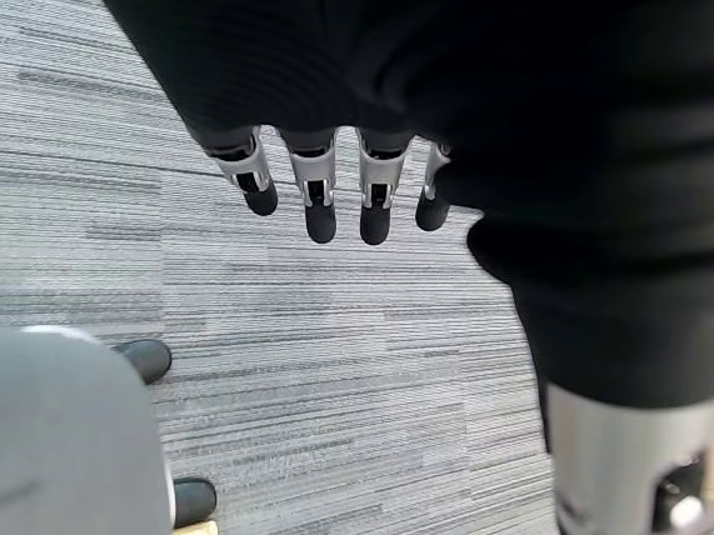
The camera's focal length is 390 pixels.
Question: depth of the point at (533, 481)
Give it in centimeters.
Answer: 71.3 centimeters

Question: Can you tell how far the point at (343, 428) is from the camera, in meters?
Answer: 0.565 meters

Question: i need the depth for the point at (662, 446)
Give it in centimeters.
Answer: 6.5 centimeters

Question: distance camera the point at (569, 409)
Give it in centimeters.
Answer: 7.4 centimeters

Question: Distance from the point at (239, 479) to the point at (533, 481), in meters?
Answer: 0.533 meters

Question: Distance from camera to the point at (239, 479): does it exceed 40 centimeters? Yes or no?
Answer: yes

